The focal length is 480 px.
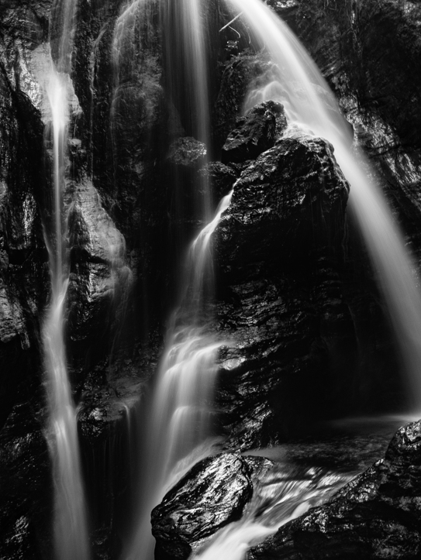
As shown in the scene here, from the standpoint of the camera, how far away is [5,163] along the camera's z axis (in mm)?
7387

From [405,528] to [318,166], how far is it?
17.5 feet

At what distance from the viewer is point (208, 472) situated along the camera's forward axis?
546 centimetres

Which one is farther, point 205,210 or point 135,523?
point 205,210

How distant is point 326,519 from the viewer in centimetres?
415

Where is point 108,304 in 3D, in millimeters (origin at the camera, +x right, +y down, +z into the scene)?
(-1555, 367, 7265)

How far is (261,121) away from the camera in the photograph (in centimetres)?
879

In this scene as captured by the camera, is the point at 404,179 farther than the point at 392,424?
Yes

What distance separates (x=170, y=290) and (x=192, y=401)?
2091 millimetres

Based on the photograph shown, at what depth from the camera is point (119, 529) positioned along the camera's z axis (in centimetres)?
621

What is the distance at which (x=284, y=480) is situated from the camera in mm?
5382

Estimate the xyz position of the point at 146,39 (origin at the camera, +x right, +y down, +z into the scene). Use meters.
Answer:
(-1.21, -4.53, 9.04)

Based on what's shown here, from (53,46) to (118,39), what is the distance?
137cm

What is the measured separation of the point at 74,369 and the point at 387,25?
9071 mm

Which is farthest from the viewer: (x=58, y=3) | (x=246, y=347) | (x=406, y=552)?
(x=58, y=3)

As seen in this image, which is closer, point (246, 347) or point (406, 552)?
point (406, 552)

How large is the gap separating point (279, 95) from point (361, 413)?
649 cm

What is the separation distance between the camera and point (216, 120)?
9885 millimetres

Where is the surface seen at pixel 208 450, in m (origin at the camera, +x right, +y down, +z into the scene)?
(-0.03, 2.28, 6.39)

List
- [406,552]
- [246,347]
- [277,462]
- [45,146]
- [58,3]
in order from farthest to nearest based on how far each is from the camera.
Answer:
[58,3] > [45,146] > [246,347] > [277,462] > [406,552]

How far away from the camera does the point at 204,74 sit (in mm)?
9782

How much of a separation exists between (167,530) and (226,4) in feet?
37.9

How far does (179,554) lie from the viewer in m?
4.69
